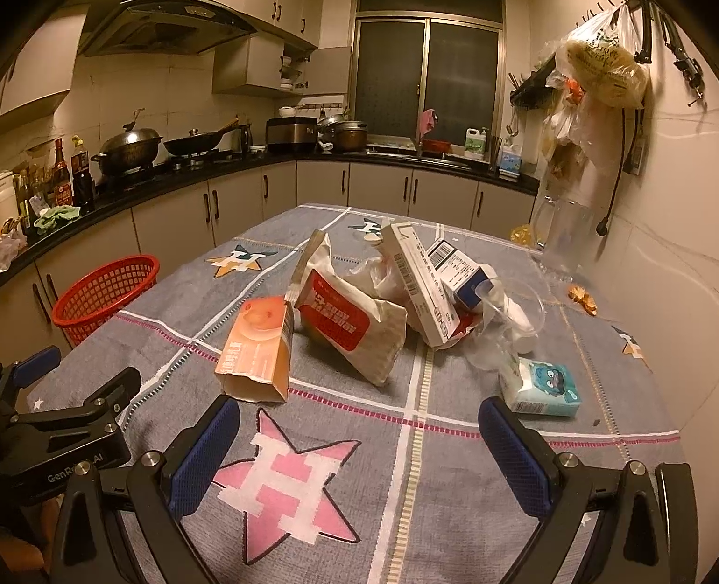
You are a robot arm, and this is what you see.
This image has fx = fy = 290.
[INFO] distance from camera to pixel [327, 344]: 10 inches
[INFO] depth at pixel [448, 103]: 68 inches
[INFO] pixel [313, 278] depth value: 9 inches
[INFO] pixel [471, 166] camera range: 63 inches
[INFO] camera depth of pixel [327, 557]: 4 inches
